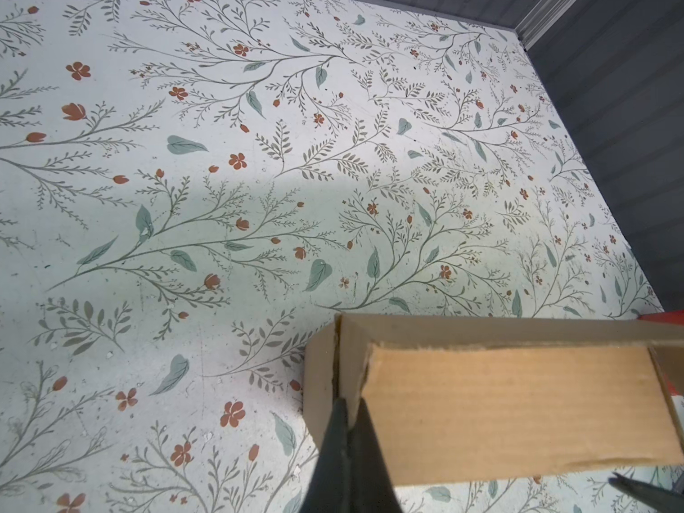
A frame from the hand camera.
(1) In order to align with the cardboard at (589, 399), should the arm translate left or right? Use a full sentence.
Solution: Relative to the gripper, the cardboard is on the right.
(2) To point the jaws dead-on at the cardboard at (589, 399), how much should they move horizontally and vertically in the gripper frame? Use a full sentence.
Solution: Aligning the claw with the cardboard at (589, 399) in the gripper's own frame takes 10.2 cm to the right and 2.4 cm down.
